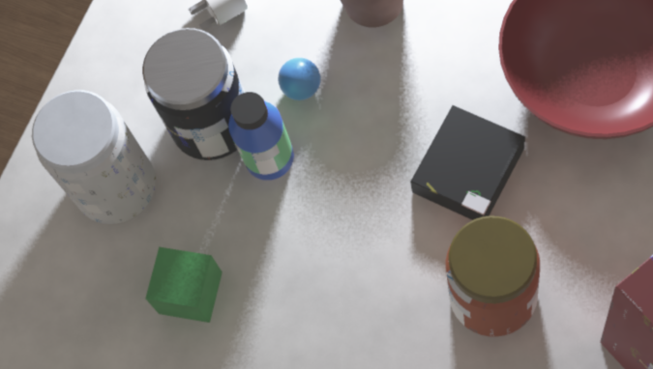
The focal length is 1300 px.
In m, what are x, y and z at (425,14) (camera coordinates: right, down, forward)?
(0.094, -0.161, 1.232)

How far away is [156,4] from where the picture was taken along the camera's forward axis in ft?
4.18

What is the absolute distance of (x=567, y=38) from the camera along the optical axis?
119.8 cm

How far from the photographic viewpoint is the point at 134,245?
46.49 inches

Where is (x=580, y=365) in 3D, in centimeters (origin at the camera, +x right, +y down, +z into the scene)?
(21.4, 15.2, 109.0)

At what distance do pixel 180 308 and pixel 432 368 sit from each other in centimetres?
22.2

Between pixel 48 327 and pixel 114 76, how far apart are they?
0.25 metres

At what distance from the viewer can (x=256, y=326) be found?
113.8 cm

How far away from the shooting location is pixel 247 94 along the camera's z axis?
110.3cm

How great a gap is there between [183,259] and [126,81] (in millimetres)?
218

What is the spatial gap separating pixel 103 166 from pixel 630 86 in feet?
1.56

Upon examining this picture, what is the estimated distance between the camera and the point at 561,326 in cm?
110.4

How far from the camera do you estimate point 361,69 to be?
3.999ft

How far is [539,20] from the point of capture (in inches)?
46.89

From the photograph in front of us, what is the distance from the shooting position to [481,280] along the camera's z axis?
1.02 meters

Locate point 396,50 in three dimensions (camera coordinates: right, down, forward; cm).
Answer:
(6.6, -12.6, 122.1)
